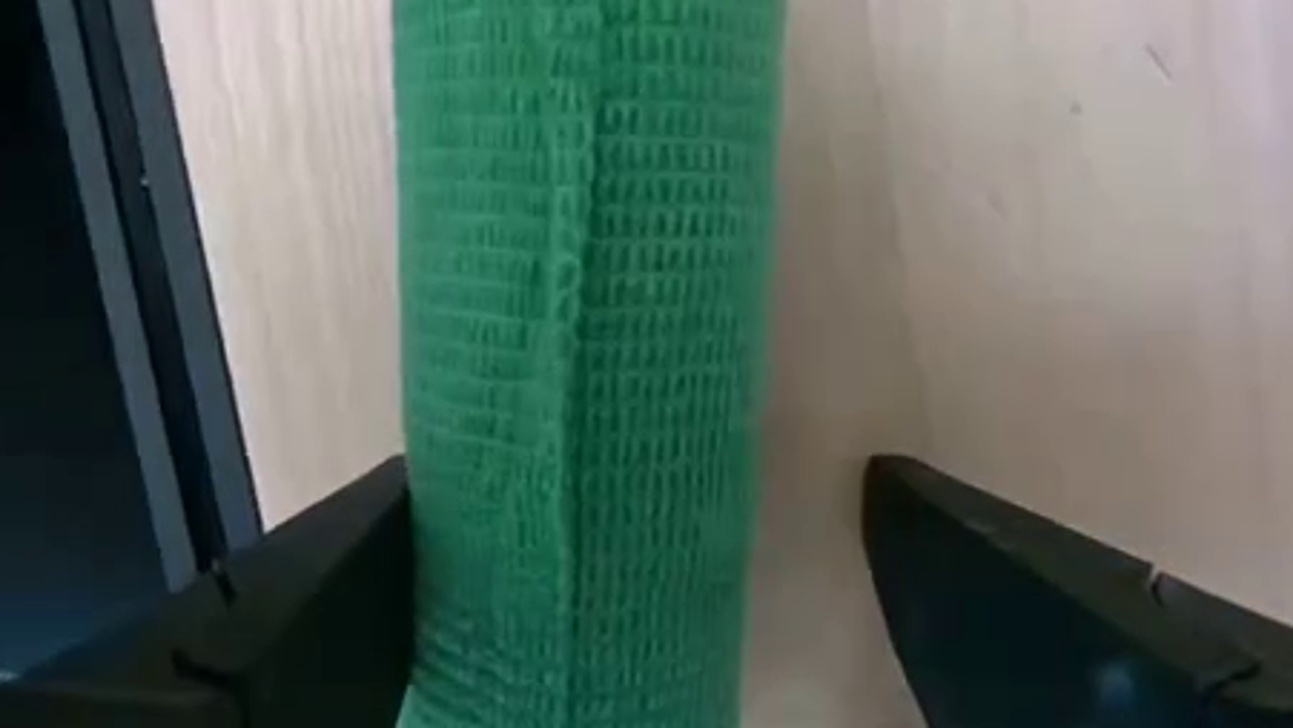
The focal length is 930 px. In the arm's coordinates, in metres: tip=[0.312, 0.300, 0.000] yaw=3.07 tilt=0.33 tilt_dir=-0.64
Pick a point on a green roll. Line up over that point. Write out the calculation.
Green roll: at (580, 305)
Going straight down, the gripper lands at: (644, 490)
Error right in the image ≈ 0.000 m
Error up in the image ≈ 0.027 m
Image right, in the arm's axes = (cos(yaw), sin(yaw)) = (cos(3.07), sin(3.07)) = (-0.997, 0.072)
Image up, in the arm's axes = (-sin(yaw), cos(yaw)) = (-0.072, -0.997)
Move = error right * image right + error up * image up = 0.000 * (-0.997, 0.072) + 0.027 * (-0.072, -0.997) = (-0.002, -0.027) m
New position = tip + move = (0.312, 0.300) + (-0.002, -0.027) = (0.310, 0.273) m
Length of the move = sqrt((-0.002)^2 + (-0.027)^2) = 0.027 m
Lined up to begin with (within 0.02 m)? 0.027 >= 0.02, so no
